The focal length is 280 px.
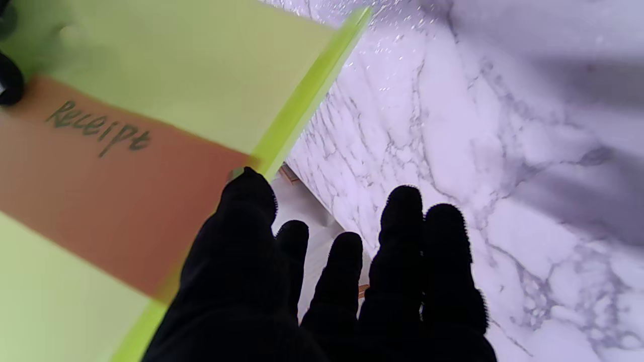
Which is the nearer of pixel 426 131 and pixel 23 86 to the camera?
pixel 23 86

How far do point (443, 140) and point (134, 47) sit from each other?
0.741 feet

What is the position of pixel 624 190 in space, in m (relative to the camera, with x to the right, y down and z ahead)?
(0.146, -0.001, 0.128)

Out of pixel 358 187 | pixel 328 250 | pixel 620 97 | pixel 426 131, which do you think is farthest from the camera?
pixel 328 250

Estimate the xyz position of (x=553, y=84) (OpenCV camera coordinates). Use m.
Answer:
(0.118, -0.054, 0.135)

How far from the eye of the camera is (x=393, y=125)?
0.269 m

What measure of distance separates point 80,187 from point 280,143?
11.1 cm

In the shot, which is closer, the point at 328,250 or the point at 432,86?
the point at 432,86

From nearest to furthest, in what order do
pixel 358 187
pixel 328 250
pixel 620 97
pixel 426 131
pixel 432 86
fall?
1. pixel 620 97
2. pixel 432 86
3. pixel 426 131
4. pixel 358 187
5. pixel 328 250

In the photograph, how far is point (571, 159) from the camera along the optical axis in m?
0.143

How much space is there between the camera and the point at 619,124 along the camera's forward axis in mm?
119

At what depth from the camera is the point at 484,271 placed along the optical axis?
24.2 cm

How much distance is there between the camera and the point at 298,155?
648 millimetres

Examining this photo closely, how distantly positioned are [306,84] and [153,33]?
10.9 centimetres

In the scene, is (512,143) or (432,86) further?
(432,86)

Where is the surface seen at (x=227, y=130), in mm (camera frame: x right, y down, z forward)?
(-49, -34, 153)

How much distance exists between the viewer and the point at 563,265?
0.173 m

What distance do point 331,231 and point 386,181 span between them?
1.206 feet

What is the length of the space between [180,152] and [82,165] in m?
0.054

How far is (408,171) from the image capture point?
0.920 ft

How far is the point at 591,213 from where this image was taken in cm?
14.5

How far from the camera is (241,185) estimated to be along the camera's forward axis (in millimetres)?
96

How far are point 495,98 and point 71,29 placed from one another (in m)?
0.270
